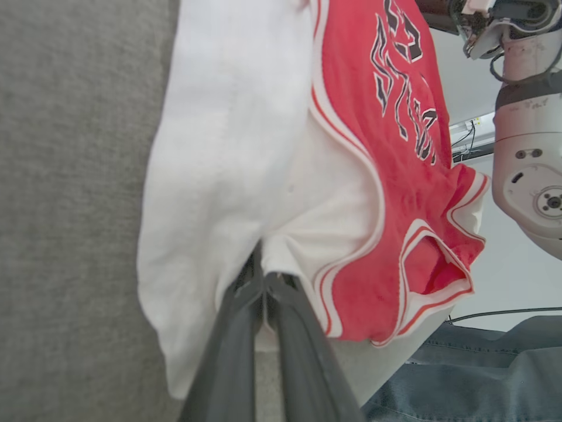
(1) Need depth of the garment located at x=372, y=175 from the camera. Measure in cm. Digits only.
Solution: 13.1
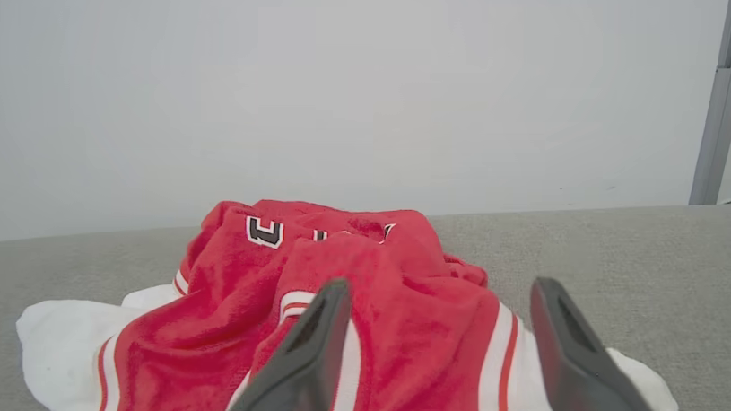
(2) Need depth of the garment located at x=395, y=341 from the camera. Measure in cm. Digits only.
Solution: 19.1
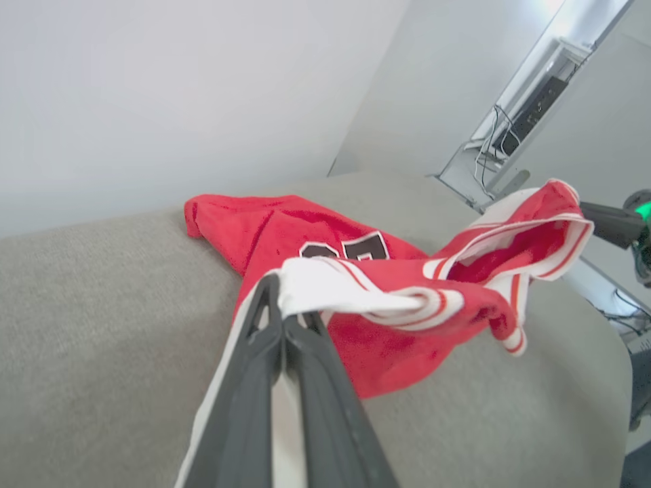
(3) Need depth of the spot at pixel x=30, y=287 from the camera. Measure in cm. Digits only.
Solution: 23.0
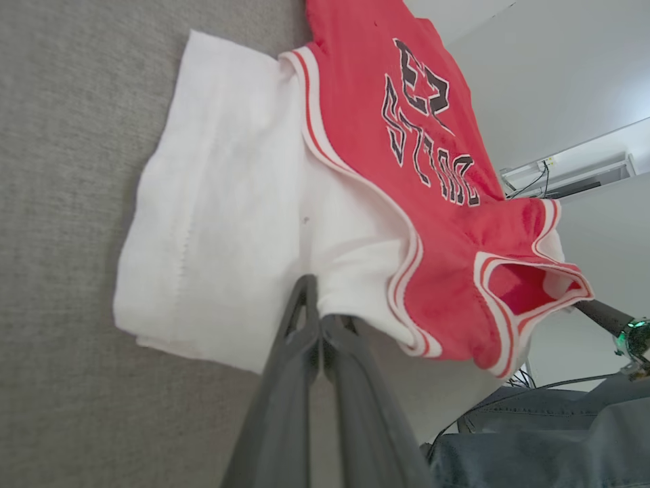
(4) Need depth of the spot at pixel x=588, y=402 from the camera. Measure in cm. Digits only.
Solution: 48.5
